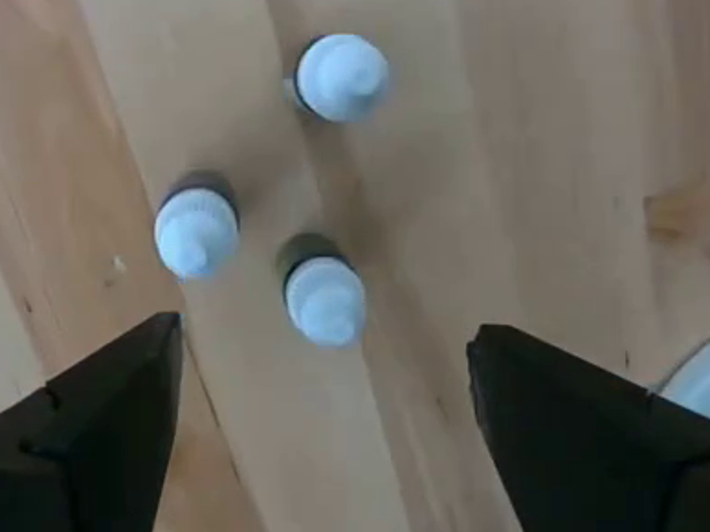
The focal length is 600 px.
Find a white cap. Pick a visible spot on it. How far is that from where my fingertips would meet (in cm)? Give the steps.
Where the fingertips would meet: at (333, 342), depth: about 11.0 cm
White cap: at (323, 287), depth: about 12.7 cm
Forward = object depth - fingertip depth = 12.7 - 11.0 = 1.7 cm
Right of the fingertips: about 0.0 cm
Down from the fingertips: about -0.9 cm
Straight-line distance = sqrt(forward^2 + right^2 + down^2) = sqrt(1.7^2 + 0.0^2 + (-0.9)^2) = 1.9 cm
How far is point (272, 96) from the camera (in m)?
0.15
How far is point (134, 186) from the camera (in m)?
0.15
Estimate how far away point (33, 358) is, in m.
0.16
